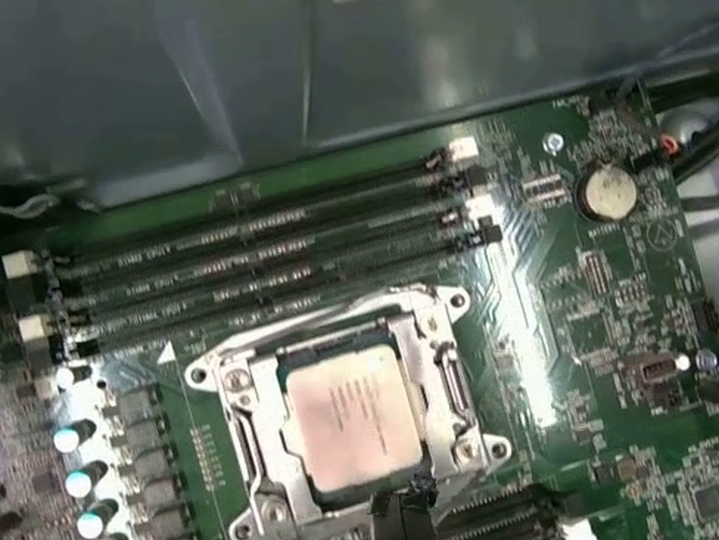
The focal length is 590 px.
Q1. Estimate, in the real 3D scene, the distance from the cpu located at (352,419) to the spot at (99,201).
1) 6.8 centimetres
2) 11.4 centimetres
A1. 2)

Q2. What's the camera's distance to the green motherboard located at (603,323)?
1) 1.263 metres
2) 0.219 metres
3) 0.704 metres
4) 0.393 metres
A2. 2)

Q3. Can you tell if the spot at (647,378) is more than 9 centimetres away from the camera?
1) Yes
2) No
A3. 1)

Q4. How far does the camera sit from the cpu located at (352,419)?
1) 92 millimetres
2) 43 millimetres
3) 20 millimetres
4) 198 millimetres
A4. 4)

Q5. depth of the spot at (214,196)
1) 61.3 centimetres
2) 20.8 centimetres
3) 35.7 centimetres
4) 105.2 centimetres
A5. 2)

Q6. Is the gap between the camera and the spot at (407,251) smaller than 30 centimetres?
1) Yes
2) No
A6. 1)

